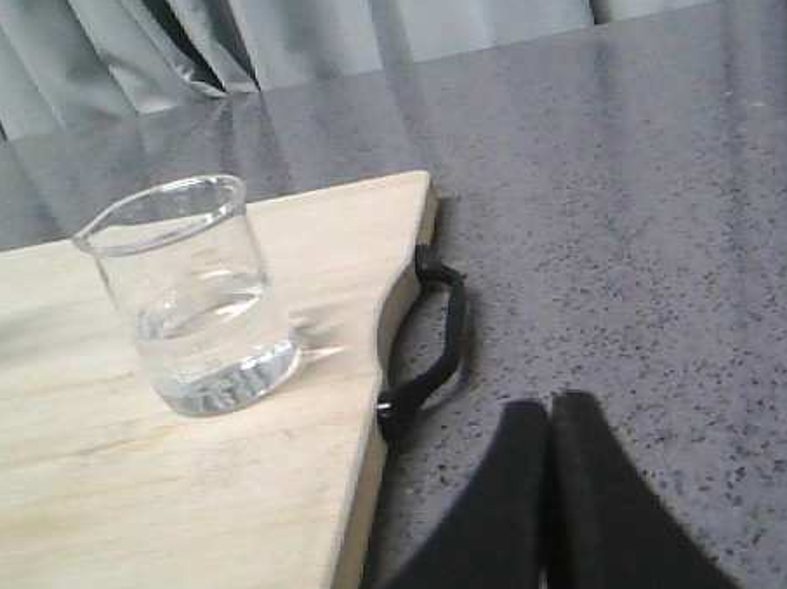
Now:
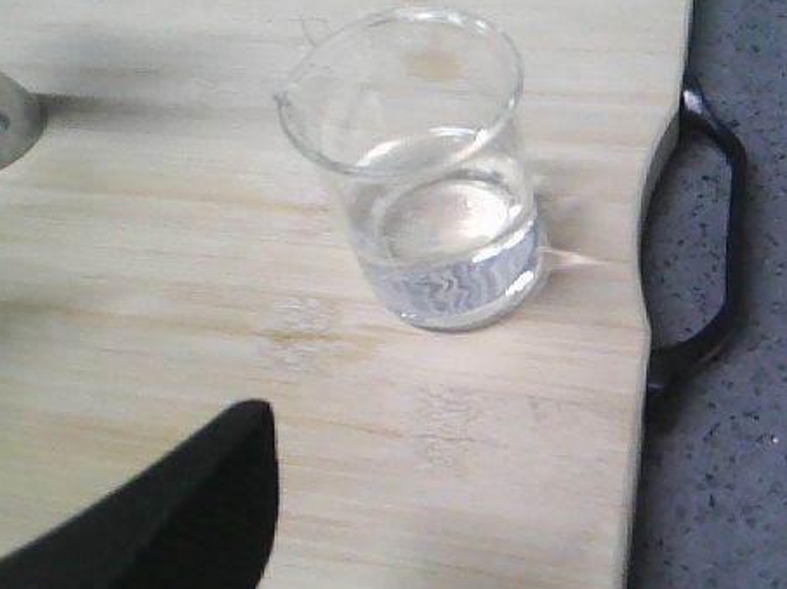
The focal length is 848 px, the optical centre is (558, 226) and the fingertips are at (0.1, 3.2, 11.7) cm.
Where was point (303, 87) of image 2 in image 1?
[100, 239]
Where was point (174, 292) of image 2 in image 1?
[3, 449]
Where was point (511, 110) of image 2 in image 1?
[237, 205]
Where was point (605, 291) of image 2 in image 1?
[348, 361]
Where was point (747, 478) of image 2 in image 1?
[469, 459]
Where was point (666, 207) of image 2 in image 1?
[413, 331]
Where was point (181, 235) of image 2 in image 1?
[13, 417]
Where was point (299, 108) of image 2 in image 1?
[95, 248]
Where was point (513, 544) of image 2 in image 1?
[266, 508]
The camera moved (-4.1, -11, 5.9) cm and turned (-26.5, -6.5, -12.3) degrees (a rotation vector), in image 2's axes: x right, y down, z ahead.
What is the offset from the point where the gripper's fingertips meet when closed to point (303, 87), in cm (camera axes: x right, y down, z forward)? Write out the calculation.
In image 1: (100, 239)
Lens distortion: small
Without the rotation = (100, 239) rotated by (26.5, 6.5, 12.3) degrees = (220, -268)
Shift in y = -268 - 87 = -355 px
Pixels from centre = -268 - 226 = -494 px
Depth = (focal length × move down - pixels from centre × move ahead) / shift = (848 × (-11) - (-494) × 5.9) / (-355) = (-9328 - (-2914.6)) / (-355) = -6413.4 / (-355) = 18.1 cm
Right of the camera = (x - centre x) × depth / focal length = (303 - 558) × 18.1 / 848 = -5.4 cm
Down from the camera = (y - centre y) × depth / focal length = (87 - 226) × 18.1 / 848 = -3.0 cm
Offset = (right, down, depth) - fingertips = (-5.4, -3.0, 18.1) - (0.1, 3.2, 11.7) = (-5.5, -6.2, 6.4) cm
Is that point where the fingertips would close? no
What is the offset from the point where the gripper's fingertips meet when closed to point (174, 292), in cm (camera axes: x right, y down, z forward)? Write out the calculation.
In image 1: (3, 449)
Lens distortion: small
Without the rotation = (3, 449) rotated by (26.5, 6.5, 12.3) degrees = (132, -58)
Shift in y = -58 - 292 = -350 px
Pixels from centre = -58 - 226 = -284 px
Depth = (focal length × move down - pixels from centre × move ahead) / shift = (848 × (-11) - (-284) × 5.9) / (-350) = (-9328 - (-1675.6)) / (-350) = -7652.4 / (-350) = 21.9 cm
Right of the camera = (x - centre x) × depth / focal length = (174 - 558) × 21.9 / 848 = -9.9 cm
Down from the camera = (y - centre y) × depth / focal length = (292 - 226) × 21.9 / 848 = 1.7 cm
Offset = (right, down, depth) - fingertips = (-9.9, 1.7, 21.9) - (0.1, 3.2, 11.7) = (-10.0, -1.5, 10.2) cm
Is that point where the fingertips would close? no
